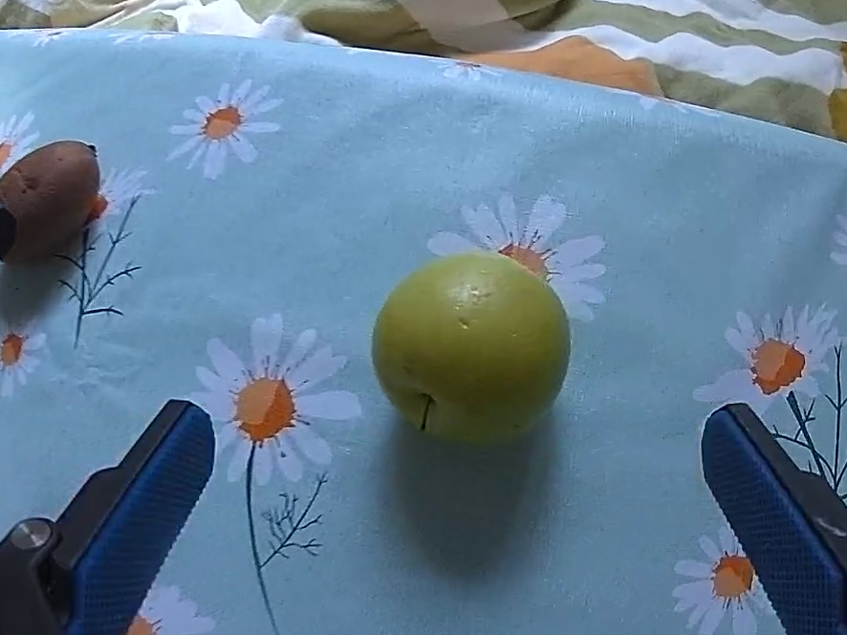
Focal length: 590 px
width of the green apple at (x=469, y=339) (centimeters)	5.2
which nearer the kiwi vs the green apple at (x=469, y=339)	green apple
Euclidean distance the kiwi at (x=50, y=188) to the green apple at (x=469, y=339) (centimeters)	18.3
